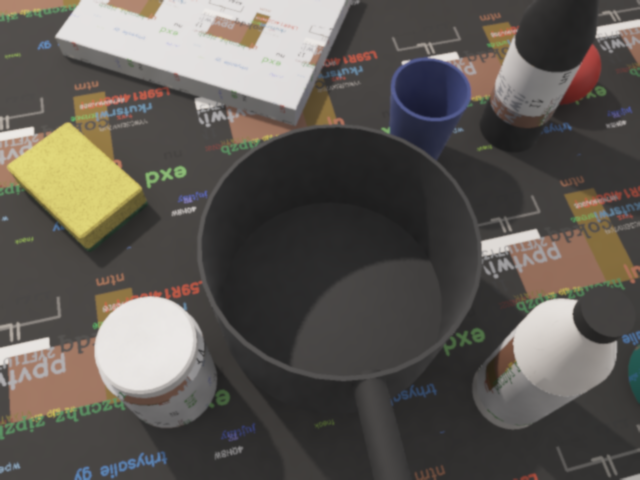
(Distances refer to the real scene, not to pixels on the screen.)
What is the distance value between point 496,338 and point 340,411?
0.148 metres

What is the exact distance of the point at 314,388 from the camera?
437 mm

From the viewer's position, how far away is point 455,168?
622mm

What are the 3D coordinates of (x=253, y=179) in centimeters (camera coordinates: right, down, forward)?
(-5.3, -4.8, 51.4)

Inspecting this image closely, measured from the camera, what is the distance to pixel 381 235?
1.911 ft

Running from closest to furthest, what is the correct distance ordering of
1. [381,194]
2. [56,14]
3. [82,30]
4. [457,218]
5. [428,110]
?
[457,218], [381,194], [428,110], [82,30], [56,14]

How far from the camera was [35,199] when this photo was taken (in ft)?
1.922

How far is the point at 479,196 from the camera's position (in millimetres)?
609

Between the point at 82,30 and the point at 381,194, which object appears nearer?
the point at 381,194

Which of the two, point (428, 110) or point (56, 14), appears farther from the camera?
point (56, 14)

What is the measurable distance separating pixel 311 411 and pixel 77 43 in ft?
1.394

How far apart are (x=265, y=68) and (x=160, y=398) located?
34.7 centimetres

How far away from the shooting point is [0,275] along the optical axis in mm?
557

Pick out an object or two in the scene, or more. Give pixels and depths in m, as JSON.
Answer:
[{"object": "sponge", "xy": [78, 186], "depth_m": 0.565}, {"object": "jar", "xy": [156, 362], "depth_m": 0.419}]

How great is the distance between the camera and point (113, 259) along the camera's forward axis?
568 mm

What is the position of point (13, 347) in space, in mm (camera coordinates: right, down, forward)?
(-251, 88, 530)

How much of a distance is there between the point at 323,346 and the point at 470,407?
0.128 metres

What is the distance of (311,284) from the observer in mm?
559
